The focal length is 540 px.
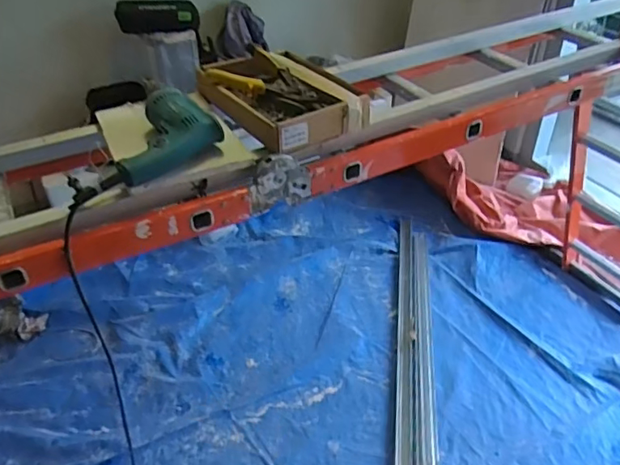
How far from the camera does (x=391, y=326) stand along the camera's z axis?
7.178 feet

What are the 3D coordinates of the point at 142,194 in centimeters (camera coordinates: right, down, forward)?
(-25.1, -5.6, 80.5)

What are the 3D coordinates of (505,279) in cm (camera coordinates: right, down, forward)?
(87.1, 20.7, 240.1)

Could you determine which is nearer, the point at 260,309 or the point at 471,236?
the point at 260,309

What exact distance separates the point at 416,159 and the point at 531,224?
191.9 centimetres

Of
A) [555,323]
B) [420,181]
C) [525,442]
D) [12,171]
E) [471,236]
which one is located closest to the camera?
[12,171]

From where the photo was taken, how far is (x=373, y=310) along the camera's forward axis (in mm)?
2266

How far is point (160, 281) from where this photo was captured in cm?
247.8

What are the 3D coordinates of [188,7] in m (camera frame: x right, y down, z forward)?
(-0.554, -1.021, 2.448)

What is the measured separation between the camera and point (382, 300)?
2.315 meters

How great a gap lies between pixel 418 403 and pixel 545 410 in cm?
43.7

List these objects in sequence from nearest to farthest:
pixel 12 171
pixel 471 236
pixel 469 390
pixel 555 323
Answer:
pixel 12 171 < pixel 469 390 < pixel 555 323 < pixel 471 236

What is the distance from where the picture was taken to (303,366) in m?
2.046

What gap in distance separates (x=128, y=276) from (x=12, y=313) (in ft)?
1.620

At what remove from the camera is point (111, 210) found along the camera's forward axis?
78.8 centimetres

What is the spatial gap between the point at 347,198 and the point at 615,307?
1.356m

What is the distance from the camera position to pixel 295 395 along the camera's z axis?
6.377ft

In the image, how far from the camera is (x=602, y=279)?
2.235 meters

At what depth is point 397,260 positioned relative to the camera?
8.265ft

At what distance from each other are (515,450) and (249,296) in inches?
46.52

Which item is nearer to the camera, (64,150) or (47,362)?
(64,150)

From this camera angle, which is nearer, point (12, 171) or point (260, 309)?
point (12, 171)

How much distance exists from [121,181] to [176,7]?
6.400 feet
